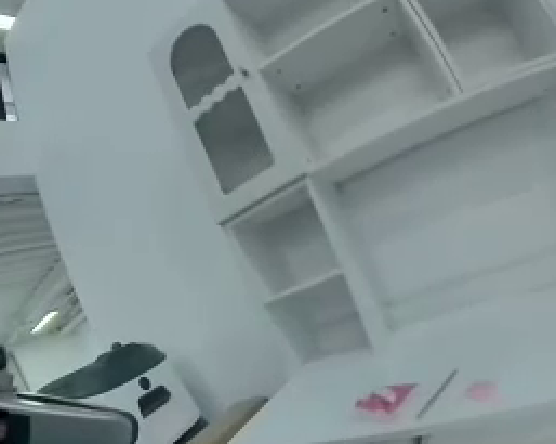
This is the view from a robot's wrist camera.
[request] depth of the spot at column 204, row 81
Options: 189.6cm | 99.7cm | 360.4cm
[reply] 99.7cm
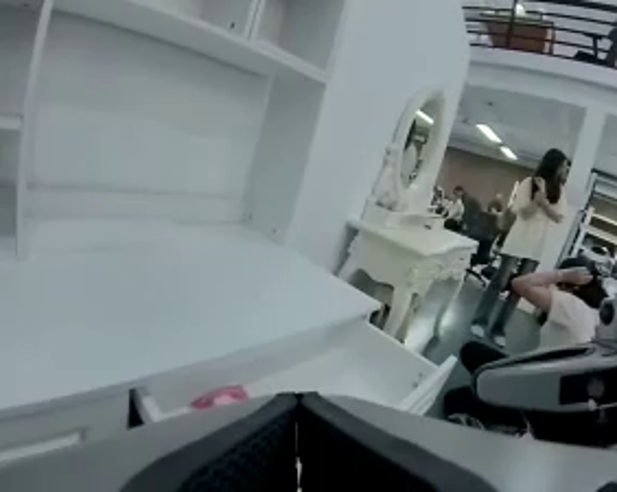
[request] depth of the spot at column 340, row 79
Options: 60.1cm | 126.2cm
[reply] 126.2cm
